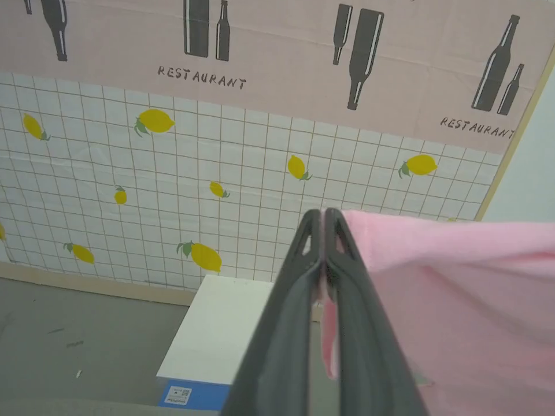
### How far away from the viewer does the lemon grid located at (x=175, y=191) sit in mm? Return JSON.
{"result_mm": 662}

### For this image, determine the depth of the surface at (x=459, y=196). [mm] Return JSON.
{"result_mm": 593}

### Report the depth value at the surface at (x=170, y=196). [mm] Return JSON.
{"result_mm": 670}

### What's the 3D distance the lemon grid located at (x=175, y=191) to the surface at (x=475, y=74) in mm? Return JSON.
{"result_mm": 655}

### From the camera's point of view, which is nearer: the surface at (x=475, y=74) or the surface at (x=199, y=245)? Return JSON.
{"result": "surface at (x=475, y=74)"}

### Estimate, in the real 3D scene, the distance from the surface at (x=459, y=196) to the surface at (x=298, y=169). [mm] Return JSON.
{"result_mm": 365}

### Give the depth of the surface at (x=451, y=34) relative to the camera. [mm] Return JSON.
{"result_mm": 458}

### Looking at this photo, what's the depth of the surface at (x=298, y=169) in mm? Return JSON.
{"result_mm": 607}

